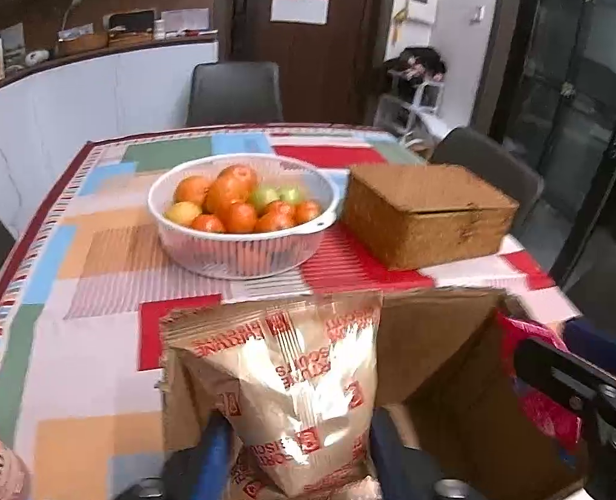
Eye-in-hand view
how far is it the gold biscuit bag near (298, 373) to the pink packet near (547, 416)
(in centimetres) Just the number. 10.8
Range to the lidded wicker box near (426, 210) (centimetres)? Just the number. 46.3
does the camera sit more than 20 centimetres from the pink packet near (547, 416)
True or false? False.
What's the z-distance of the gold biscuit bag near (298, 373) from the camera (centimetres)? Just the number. 9.8
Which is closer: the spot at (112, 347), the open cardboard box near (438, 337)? open cardboard box near (438, 337)
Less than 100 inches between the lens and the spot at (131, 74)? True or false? True.
